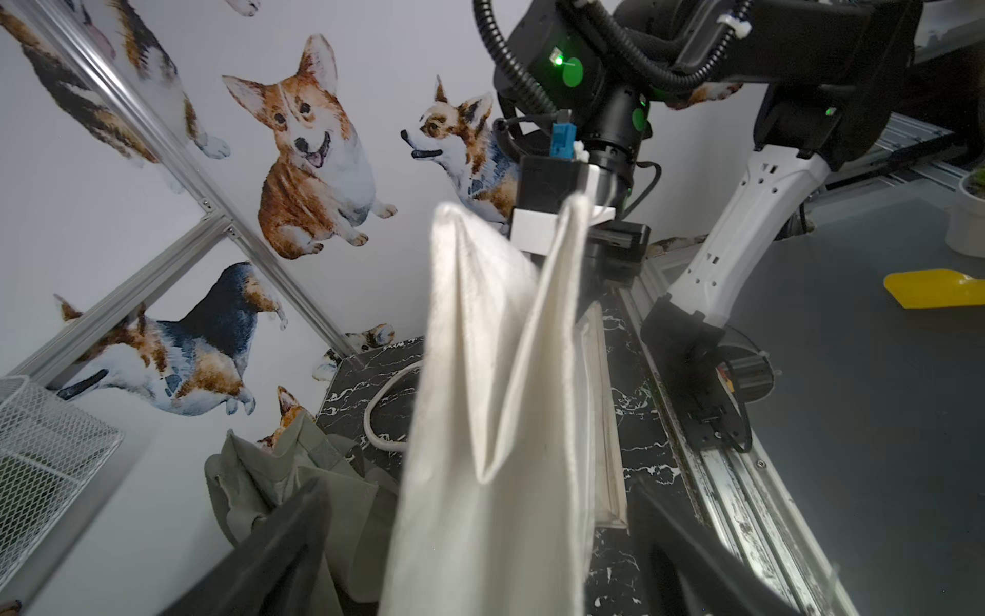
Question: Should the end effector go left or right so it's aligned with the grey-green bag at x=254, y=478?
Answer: left

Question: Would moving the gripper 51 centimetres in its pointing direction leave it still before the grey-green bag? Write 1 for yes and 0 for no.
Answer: 0

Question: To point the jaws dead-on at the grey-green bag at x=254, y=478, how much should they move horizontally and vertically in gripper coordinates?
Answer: 27.5 centimetres to the left; 27.9 centimetres down

